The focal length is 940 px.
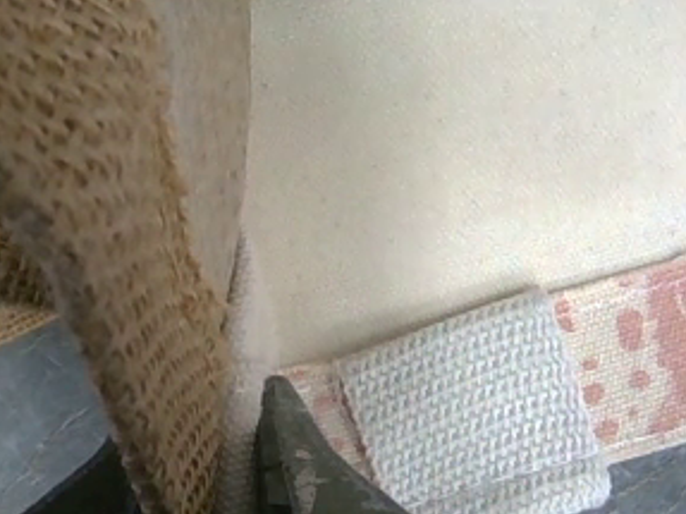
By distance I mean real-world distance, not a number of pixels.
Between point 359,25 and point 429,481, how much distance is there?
0.242 feet

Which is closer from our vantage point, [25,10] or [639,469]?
[25,10]

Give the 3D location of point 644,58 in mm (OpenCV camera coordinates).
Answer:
(46, -31, 150)

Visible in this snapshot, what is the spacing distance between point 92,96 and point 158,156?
0.042 ft

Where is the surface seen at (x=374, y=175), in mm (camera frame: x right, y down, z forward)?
(4, -13, 148)

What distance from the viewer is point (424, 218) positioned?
153mm

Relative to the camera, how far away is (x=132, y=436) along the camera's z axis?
0.249 ft

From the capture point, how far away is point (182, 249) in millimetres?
89

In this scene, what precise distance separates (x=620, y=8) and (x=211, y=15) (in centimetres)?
7.4

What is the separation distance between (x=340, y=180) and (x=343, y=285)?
0.018 meters

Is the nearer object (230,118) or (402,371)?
(230,118)

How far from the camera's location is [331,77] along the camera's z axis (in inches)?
5.49

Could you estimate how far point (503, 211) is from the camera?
0.510 feet

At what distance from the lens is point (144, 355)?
0.077 meters

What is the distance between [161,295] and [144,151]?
0.042 ft

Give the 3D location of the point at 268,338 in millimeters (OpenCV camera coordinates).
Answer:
(-12, 13, 153)

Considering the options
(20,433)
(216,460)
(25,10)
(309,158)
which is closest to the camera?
(25,10)

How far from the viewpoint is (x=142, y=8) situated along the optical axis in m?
0.076

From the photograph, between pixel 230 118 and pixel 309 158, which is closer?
pixel 230 118

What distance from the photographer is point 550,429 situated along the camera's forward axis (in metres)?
0.158

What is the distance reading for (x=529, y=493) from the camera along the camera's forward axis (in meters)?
0.157

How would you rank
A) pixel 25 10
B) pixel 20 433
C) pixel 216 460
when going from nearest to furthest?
1. pixel 25 10
2. pixel 216 460
3. pixel 20 433

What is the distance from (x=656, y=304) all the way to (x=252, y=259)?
2.74 inches
